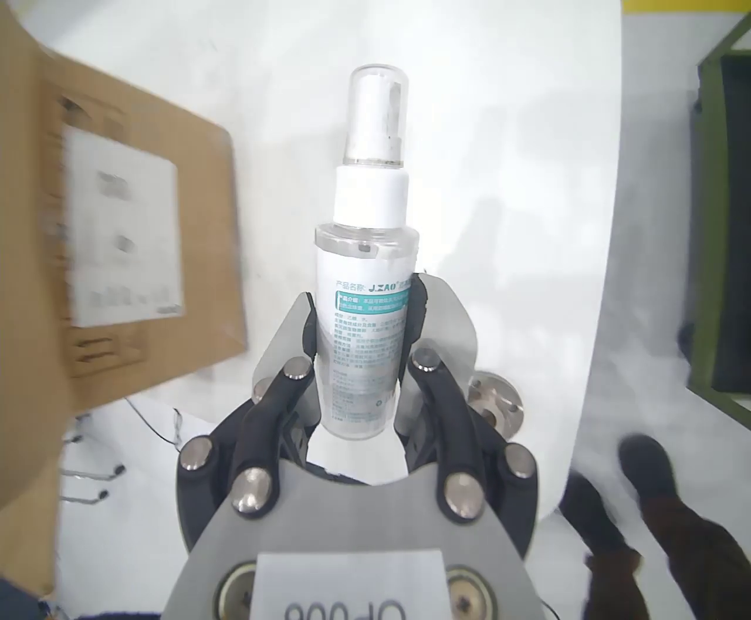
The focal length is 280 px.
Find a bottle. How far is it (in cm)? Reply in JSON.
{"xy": [366, 252], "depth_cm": 8.7}
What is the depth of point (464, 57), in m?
0.189
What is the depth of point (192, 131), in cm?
24.5
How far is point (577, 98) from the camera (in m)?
0.166
